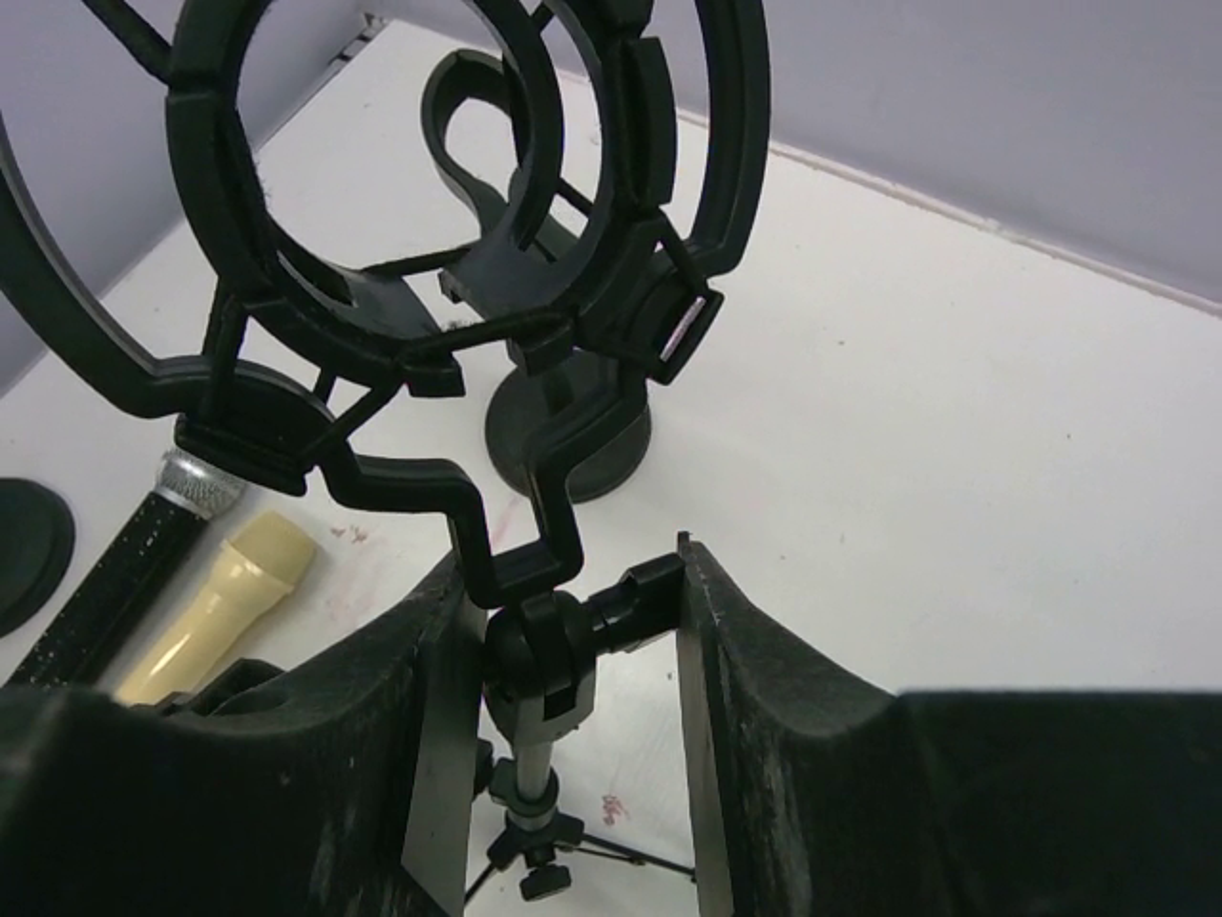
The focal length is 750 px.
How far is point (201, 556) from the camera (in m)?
0.483
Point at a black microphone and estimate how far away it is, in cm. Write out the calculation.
Pixel: (86, 635)
Endpoints: (97, 562), (153, 601)
Apparent span = √((153 − 97)² + (601 − 562)²) = 68 px
Actual span ≈ 4.0 cm
Depth = focal length × actual span / apparent span = 750 × 4.0 / 68 = 44.1 cm
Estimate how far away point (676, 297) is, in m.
0.100
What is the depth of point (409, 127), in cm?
64.3
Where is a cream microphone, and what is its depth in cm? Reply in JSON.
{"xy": [260, 564], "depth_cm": 43.4}
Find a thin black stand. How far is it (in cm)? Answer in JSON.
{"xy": [527, 400], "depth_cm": 49.7}
